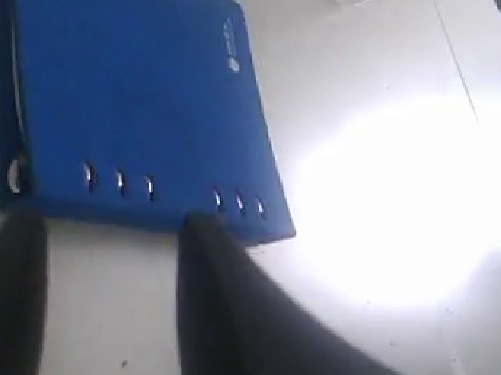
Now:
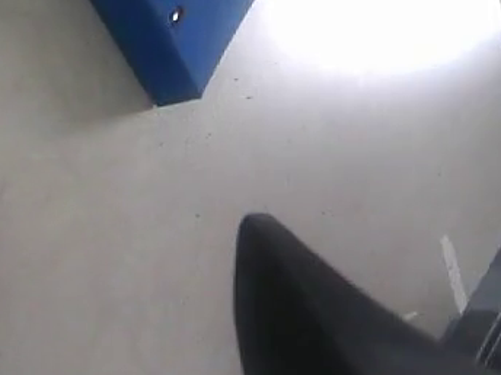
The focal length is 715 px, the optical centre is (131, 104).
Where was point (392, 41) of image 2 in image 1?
[382, 147]
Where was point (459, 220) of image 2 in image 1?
[456, 318]
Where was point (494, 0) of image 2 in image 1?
[485, 156]
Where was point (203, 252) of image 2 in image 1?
hidden
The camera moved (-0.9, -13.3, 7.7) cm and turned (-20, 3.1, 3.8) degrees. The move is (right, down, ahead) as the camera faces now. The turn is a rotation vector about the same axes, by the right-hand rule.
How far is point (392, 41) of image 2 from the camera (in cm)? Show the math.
Same point in image 1: (382, 147)
Lens distortion: small
With the camera's turn undone = (382, 147) rotated by (20, -3.1, -3.8) degrees = (343, -123)
Shift in y = -123 - 41 = -164 px
Pixels from centre = -123 - 104 = -227 px
Depth = (focal length * move down - pixels from centre * move ahead) / shift = (715 * (-13.3) - (-227) * 7.7) / (-164) = (-9509.5 - (-1747.9)) / (-164) = -7761.6 / (-164) = 47.3 cm
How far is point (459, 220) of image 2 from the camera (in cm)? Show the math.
Same point in image 1: (456, 318)
Lens distortion: small
With the camera's turn undone = (456, 318) rotated by (20, -3.1, -3.8) degrees = (404, 41)
Shift in y = 41 - 220 = -179 px
Pixels from centre = 41 - 104 = -63 px
Depth = (focal length * move down - pixels from centre * move ahead) / shift = (715 * (-13.3) - (-63) * 7.7) / (-179) = (-9509.5 - (-485.1)) / (-179) = -9024.4 / (-179) = 50.4 cm
